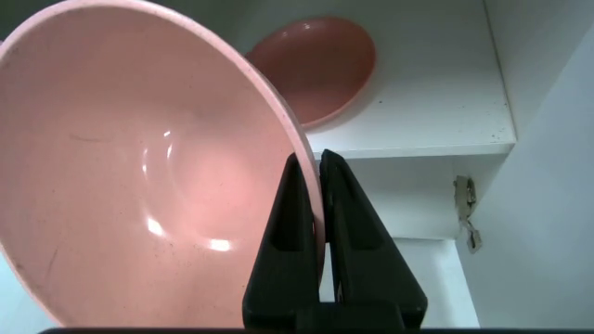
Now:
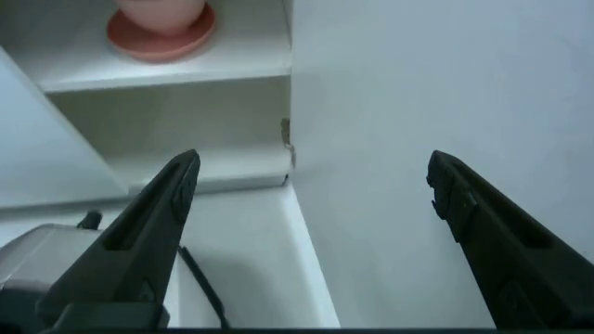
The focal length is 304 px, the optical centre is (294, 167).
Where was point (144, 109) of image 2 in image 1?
hidden
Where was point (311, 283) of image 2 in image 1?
out of view
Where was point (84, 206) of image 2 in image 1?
hidden
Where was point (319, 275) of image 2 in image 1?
out of view
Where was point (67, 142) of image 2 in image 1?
hidden
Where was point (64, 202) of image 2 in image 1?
hidden
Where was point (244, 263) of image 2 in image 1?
out of view
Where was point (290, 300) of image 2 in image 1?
out of view
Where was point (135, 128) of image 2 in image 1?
hidden
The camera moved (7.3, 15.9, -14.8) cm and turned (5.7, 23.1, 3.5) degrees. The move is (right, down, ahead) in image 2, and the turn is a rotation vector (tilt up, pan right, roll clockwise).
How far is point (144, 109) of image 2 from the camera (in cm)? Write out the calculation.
In image 1: hidden, so can't triangulate
Estimated depth ≈ 66.2 cm
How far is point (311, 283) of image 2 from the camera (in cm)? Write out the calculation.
In image 1: out of view, so can't triangulate
Estimated depth ≈ 62.0 cm
